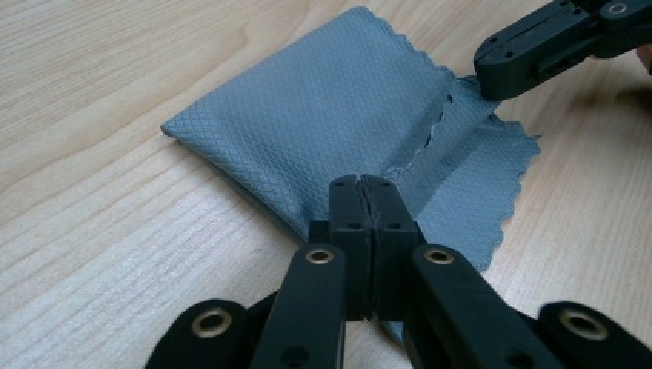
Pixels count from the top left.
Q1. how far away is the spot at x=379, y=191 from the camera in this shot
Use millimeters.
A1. 93

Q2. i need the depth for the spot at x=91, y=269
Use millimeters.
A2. 107

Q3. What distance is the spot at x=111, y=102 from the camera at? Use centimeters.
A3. 14.2

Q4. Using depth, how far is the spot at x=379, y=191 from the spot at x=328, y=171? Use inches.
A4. 1.1

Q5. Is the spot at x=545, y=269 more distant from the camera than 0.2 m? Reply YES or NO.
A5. NO

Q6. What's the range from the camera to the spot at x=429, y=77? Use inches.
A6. 6.4

